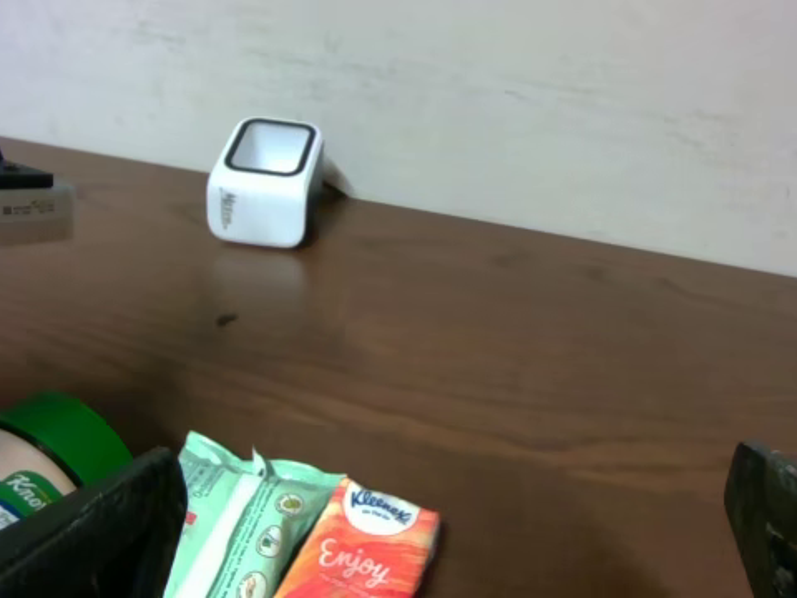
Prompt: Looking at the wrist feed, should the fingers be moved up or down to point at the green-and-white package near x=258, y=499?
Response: down

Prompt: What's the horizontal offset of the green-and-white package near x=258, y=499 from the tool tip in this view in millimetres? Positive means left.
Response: 83

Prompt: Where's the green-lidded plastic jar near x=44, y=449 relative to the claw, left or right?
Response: left

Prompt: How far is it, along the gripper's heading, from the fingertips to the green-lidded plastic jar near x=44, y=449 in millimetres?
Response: 95

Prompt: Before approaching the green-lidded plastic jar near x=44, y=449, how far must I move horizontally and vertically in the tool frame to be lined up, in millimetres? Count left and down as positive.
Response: 161, 72

